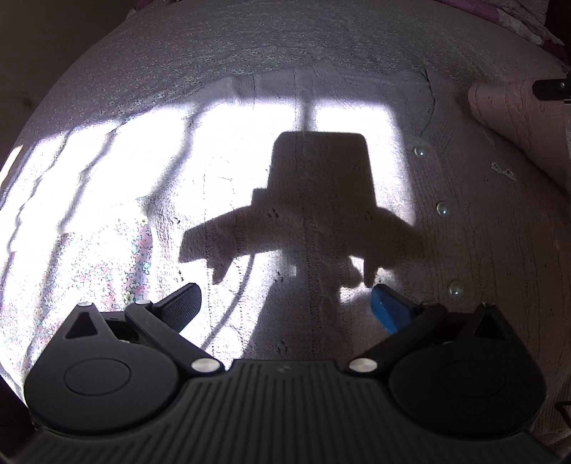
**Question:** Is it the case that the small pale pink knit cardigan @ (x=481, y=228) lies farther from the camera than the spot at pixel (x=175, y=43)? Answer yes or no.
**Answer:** No

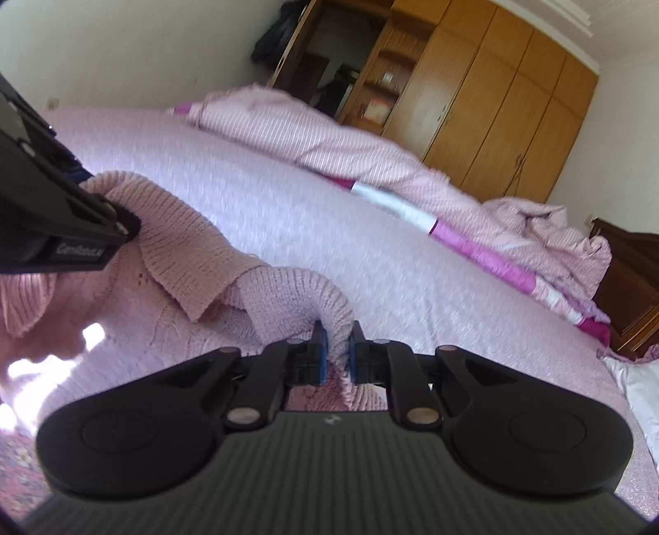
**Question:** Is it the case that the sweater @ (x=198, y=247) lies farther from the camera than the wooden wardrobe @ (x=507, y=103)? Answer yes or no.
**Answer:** No

